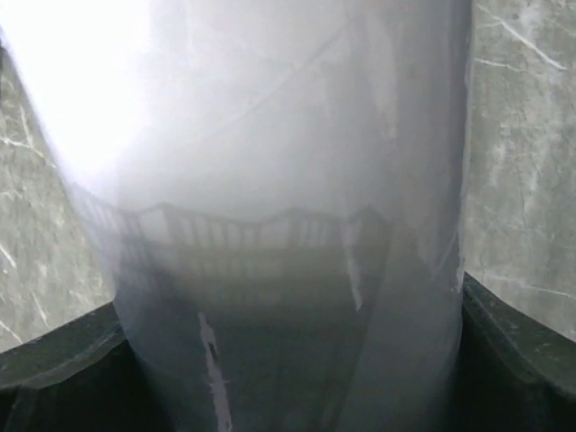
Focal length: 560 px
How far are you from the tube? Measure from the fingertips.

Close to 100 mm.

